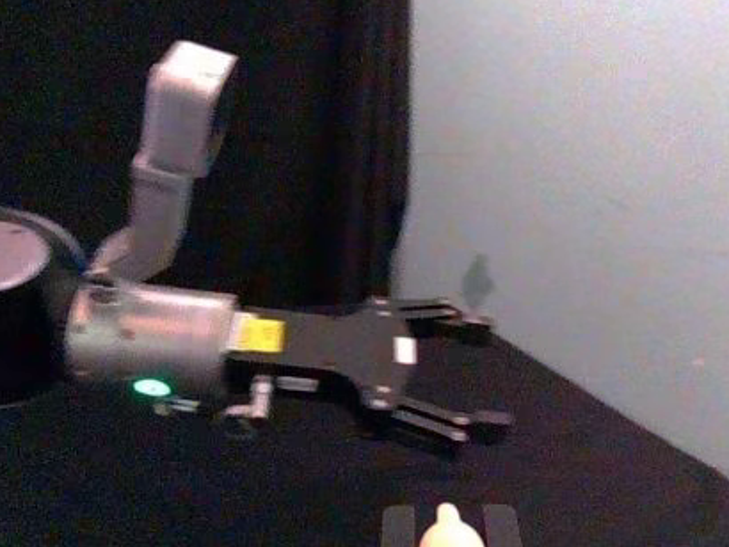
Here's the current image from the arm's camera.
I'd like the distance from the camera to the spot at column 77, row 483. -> 19.3 inches
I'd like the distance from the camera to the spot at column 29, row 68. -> 34.5 inches
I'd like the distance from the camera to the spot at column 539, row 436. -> 22.3 inches
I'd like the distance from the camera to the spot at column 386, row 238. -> 40.7 inches
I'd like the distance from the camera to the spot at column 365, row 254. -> 40.4 inches
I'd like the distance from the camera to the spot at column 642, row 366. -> 23.5 inches
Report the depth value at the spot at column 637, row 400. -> 23.8 inches
